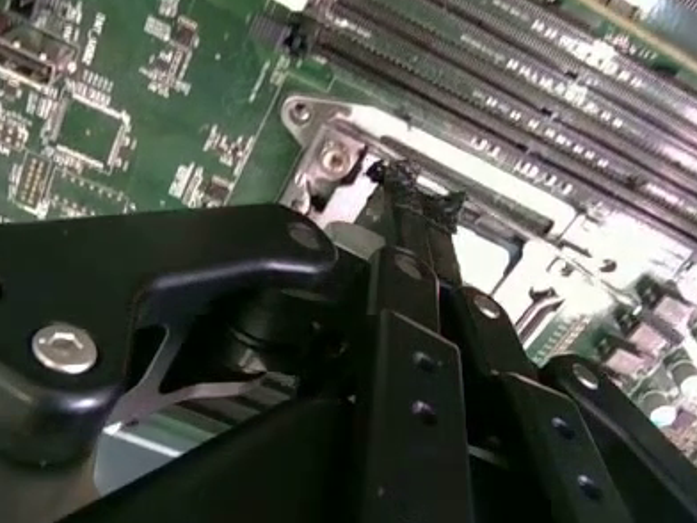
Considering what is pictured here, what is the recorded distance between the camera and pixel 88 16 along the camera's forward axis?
16.4 cm

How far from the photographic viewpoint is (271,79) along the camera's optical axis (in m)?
0.17

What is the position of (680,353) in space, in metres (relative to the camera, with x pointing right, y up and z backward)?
(0.100, -0.028, -0.211)

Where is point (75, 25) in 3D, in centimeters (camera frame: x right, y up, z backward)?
(-6.4, 5.5, -16.5)

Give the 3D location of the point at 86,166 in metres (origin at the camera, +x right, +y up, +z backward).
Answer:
(-0.068, 0.025, -0.184)

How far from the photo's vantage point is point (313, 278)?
10.8cm

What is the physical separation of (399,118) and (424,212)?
0.110 ft

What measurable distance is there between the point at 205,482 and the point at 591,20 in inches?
5.32

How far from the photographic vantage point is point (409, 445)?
7.6cm

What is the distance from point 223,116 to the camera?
176 millimetres

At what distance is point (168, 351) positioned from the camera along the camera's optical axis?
3.75 inches

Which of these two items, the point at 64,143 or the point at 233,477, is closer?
the point at 233,477

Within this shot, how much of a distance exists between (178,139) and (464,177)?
0.07 meters

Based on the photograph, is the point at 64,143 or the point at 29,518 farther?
the point at 64,143

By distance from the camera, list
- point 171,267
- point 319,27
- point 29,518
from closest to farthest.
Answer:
point 29,518 < point 171,267 < point 319,27

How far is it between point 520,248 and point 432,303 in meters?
0.08

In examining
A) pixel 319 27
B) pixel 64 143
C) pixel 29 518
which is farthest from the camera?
pixel 64 143

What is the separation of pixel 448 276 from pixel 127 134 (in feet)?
0.31

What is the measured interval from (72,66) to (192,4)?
0.112ft

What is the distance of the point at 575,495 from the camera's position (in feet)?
0.26

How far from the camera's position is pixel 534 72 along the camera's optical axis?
0.540 ft

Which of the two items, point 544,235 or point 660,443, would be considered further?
point 544,235

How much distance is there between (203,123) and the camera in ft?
0.58
